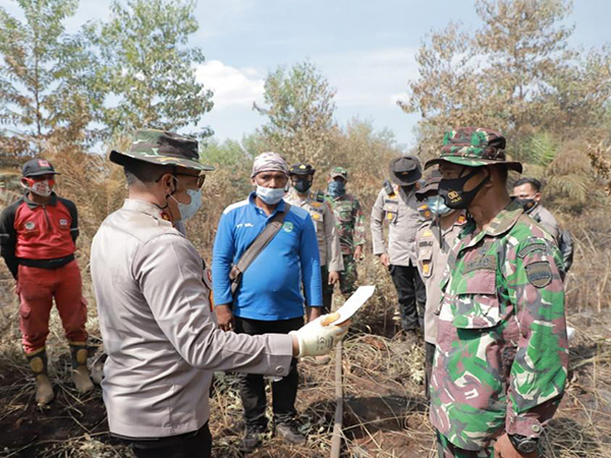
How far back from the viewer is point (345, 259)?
6232 millimetres

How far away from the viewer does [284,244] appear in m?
3.22

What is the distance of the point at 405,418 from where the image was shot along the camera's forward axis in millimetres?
3682

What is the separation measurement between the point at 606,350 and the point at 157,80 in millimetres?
16898

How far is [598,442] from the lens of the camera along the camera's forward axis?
3.10m

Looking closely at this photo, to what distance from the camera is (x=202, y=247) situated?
10079 mm

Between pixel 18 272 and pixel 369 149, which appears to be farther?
pixel 369 149

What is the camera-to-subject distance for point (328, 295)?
18.7 feet

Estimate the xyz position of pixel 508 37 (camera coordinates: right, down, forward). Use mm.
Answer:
(9142, -8644, 19542)

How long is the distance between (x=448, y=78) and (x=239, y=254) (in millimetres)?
15402

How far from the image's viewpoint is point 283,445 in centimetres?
327

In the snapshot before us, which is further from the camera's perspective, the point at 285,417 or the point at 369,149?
the point at 369,149

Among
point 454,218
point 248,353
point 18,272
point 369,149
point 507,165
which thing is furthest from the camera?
point 369,149

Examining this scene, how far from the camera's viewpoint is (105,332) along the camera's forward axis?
1.75 meters

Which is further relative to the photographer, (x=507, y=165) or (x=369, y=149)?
(x=369, y=149)

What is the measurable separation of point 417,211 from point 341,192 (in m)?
1.61

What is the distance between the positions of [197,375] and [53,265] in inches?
116

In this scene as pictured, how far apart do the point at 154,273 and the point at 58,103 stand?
16.2 metres

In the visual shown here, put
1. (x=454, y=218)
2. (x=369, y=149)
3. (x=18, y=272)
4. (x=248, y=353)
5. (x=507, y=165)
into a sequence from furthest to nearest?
(x=369, y=149)
(x=18, y=272)
(x=454, y=218)
(x=507, y=165)
(x=248, y=353)

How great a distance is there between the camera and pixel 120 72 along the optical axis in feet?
55.4

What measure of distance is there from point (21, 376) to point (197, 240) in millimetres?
5816

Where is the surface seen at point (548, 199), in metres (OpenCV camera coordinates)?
(7.26, -0.87, 12.98)

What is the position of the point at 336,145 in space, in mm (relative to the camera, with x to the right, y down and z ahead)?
(1587, -4309, 22172)
